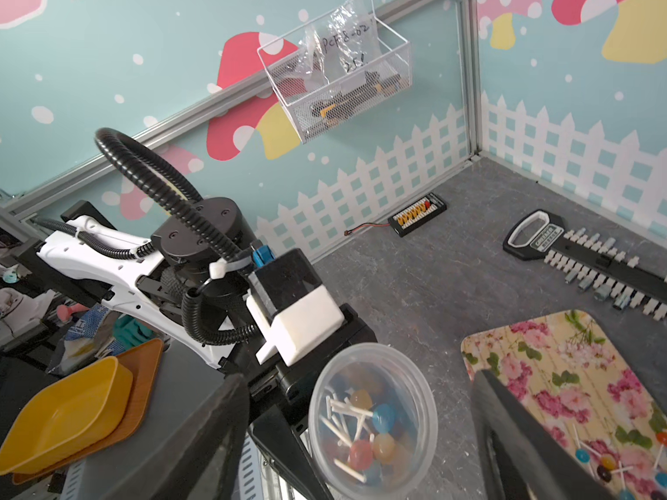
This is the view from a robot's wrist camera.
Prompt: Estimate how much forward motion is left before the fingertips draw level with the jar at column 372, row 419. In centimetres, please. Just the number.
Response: 2.0

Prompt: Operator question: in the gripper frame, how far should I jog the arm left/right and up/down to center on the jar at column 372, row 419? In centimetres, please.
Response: 0.7 to the right, 4.2 down

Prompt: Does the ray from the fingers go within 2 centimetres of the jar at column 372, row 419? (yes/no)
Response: no

